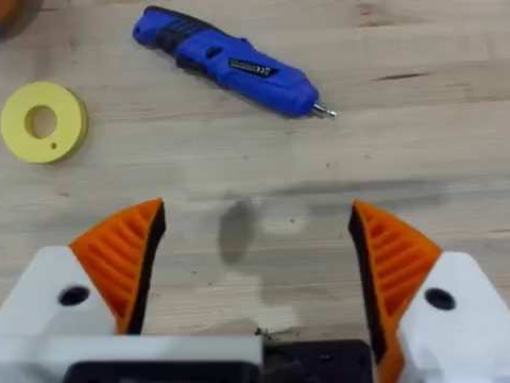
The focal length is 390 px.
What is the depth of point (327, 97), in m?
0.427
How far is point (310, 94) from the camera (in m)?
0.392
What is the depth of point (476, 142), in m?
0.419
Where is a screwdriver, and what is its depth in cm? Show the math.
Location: (214, 54)
Edge pixels: (139, 20), (319, 102)
Size in the image = √((319 − 139)² + (102 − 20)²) = 198 px
Real size ≈ 20.8 cm
Distance from the camera = focal length × real size / size in the image = 390 × 20.8 / 198 = 41.0 cm
